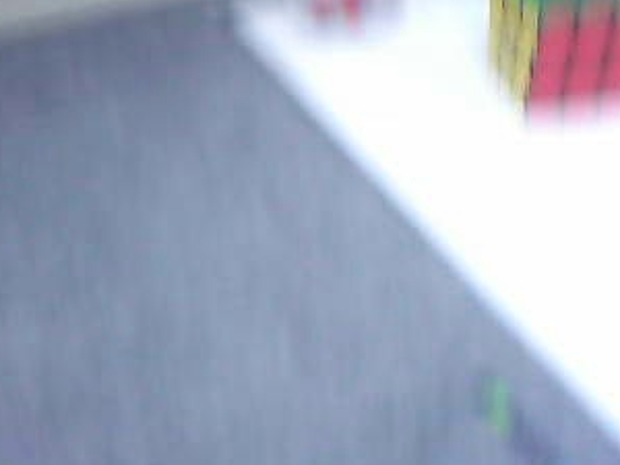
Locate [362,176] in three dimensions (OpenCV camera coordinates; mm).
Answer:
(22, -23, 384)

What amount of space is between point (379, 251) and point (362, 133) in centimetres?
11.1

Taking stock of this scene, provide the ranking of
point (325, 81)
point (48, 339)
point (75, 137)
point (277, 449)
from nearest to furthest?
point (277, 449) < point (48, 339) < point (75, 137) < point (325, 81)

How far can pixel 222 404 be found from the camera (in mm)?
292

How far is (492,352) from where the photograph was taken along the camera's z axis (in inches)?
11.95

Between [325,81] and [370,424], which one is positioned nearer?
[370,424]

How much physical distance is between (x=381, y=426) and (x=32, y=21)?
31.9 cm

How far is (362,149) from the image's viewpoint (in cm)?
43.3

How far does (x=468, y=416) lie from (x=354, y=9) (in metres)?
0.300

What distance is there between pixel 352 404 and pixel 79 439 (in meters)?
0.081

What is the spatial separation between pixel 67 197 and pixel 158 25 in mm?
146

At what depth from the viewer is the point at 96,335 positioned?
31.8 cm

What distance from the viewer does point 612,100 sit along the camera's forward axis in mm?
455

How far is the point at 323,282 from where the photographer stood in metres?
0.334

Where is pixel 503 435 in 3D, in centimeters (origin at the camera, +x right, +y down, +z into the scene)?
(5.6, 5.9, 27.4)

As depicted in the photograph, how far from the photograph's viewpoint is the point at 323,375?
300 millimetres

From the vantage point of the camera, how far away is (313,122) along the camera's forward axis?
41.5 cm

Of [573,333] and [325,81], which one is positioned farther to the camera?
[325,81]

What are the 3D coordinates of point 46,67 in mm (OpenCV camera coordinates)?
(-128, -81, 458)

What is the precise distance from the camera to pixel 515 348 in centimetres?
30.5

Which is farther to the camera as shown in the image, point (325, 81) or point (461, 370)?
point (325, 81)

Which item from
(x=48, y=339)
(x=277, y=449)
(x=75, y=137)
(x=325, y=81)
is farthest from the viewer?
(x=325, y=81)

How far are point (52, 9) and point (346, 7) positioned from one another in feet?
0.521
